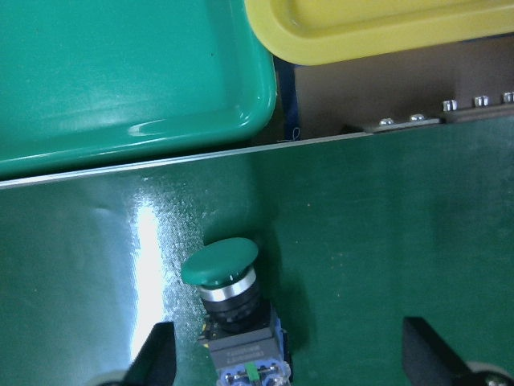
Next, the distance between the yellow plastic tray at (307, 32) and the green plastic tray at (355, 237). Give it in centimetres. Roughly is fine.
12 cm

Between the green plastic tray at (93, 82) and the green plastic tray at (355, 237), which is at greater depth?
The green plastic tray at (93, 82)

